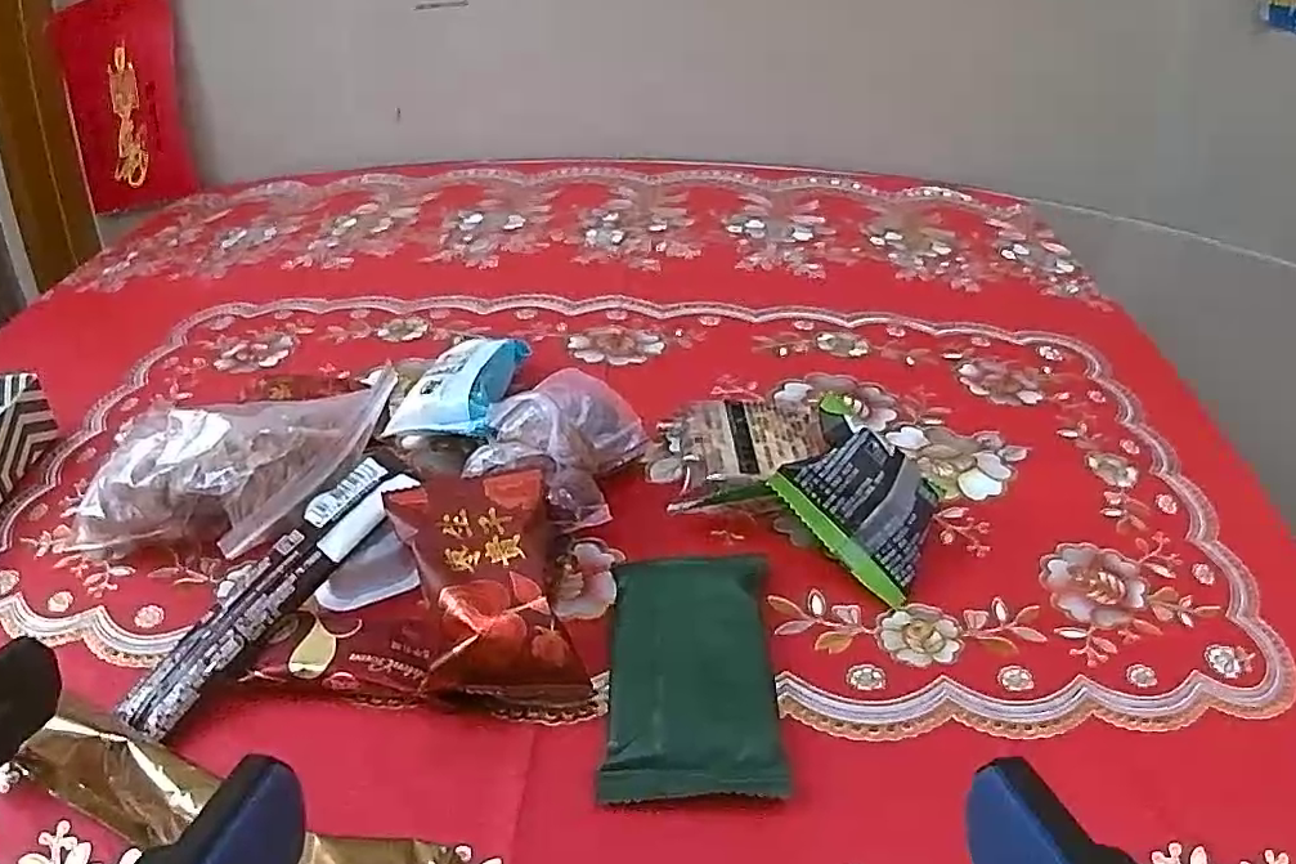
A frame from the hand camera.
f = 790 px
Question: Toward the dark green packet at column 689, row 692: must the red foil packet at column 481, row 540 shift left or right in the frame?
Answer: right

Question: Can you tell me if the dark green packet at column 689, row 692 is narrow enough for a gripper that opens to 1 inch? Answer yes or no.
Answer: No

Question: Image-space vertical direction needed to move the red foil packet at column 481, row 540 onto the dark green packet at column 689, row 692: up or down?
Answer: down

